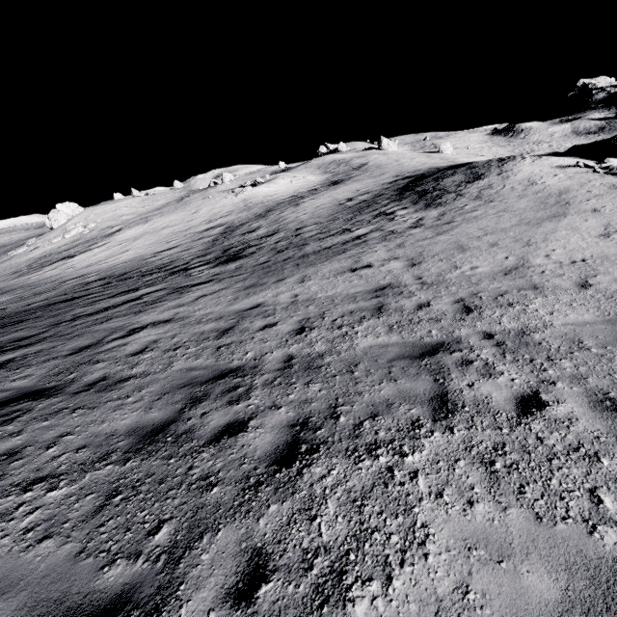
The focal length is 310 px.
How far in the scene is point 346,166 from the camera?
179ft

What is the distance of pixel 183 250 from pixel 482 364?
925 inches

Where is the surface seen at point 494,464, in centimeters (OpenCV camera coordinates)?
(199, 167, 330)

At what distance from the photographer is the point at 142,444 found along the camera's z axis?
427 centimetres

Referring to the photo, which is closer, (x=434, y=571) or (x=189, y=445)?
(x=434, y=571)

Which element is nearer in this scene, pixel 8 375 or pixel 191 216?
pixel 8 375

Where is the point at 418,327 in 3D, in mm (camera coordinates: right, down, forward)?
(2527, 430, 7062)

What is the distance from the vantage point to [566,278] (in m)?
8.46

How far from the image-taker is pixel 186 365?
682 cm

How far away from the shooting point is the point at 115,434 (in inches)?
181

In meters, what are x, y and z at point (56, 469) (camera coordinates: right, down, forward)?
(-3.25, 2.07, 3.97)

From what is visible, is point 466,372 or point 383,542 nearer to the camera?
point 383,542

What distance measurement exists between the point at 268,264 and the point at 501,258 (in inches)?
390

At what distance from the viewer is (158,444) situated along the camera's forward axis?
166 inches

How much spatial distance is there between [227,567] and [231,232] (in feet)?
86.8

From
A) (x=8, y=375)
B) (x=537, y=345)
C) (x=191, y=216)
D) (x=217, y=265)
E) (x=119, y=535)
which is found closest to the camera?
(x=119, y=535)

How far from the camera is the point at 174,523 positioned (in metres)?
2.99

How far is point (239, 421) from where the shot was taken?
177 inches

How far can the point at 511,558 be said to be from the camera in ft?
8.00

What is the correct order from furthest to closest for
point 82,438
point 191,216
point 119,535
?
point 191,216
point 82,438
point 119,535

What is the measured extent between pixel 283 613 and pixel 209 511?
1.19m

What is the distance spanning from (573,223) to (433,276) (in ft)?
23.0

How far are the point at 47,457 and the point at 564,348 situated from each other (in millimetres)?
8351
